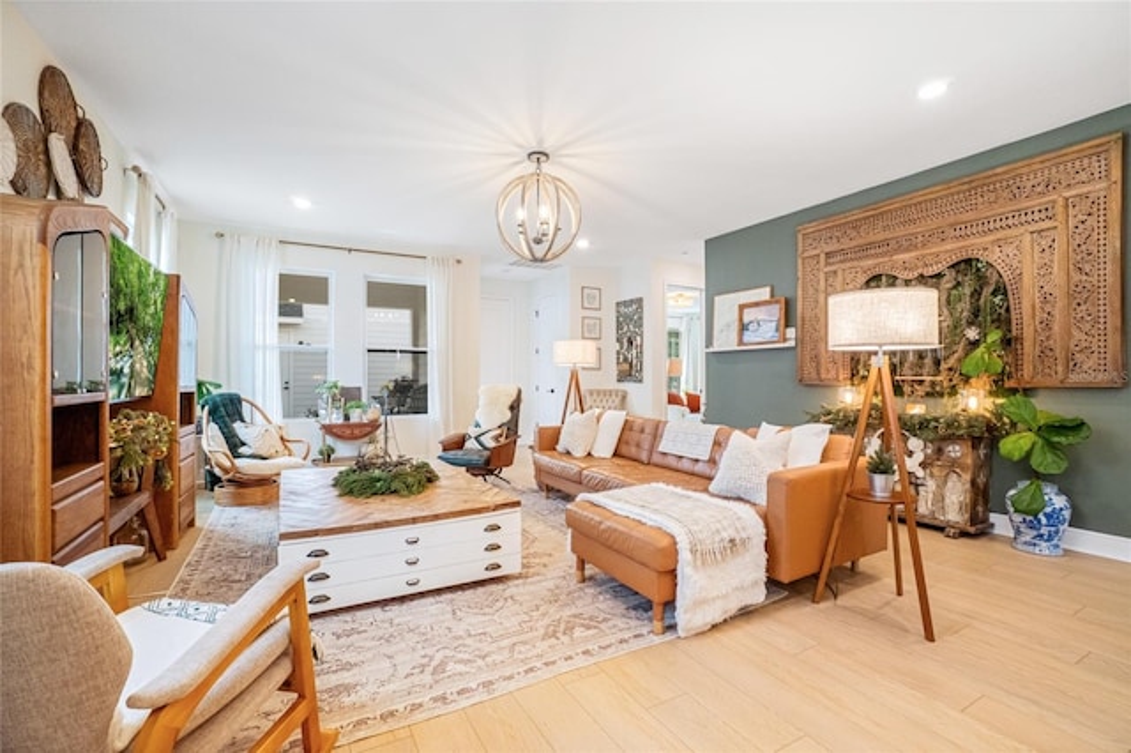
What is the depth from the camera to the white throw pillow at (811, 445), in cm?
295.1
